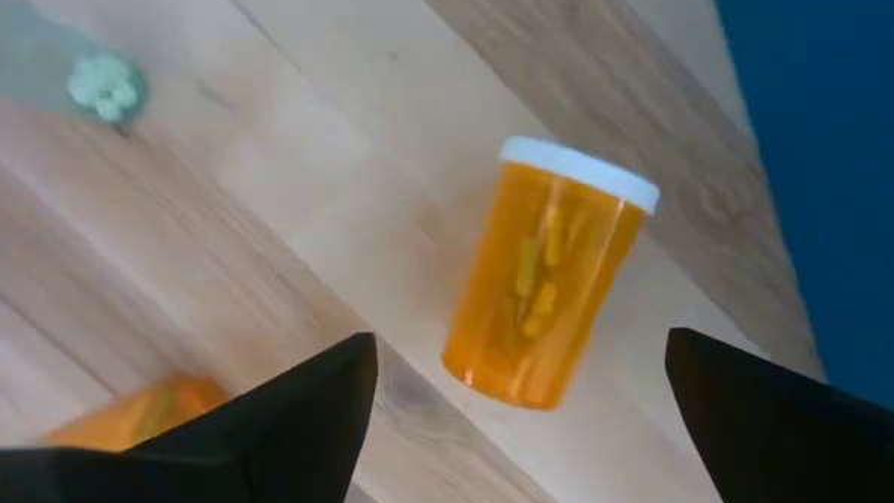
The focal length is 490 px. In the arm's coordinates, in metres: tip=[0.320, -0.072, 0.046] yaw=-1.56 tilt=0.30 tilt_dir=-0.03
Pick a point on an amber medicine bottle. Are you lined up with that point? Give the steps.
Amber medicine bottle: at (548, 273)
Where the gripper would land: (511, 333)
Offset right in the picture ≈ 0.009 m
Offset up in the picture ≈ 0.017 m
Picture right, in the arm's axes = (cos(yaw), sin(yaw)) = (cos(-1.56), sin(-1.56)) = (0.011, -1.000)
Picture up, in the arm's axes = (-sin(yaw), cos(yaw)) = (1.000, 0.011)
Move = offset right × picture right + offset up × picture up = 0.009 × (0.011, -1.000) + 0.017 × (1.000, 0.011) = (0.017, -0.009) m
New position = tip + move = (0.320, -0.072) + (0.017, -0.009) = (0.337, -0.081) m
Distance to move = √(0.017² + (-0.009)²) = 0.019 m
Lined up (within 0.02 m)? 0.019 < 0.02, so yes
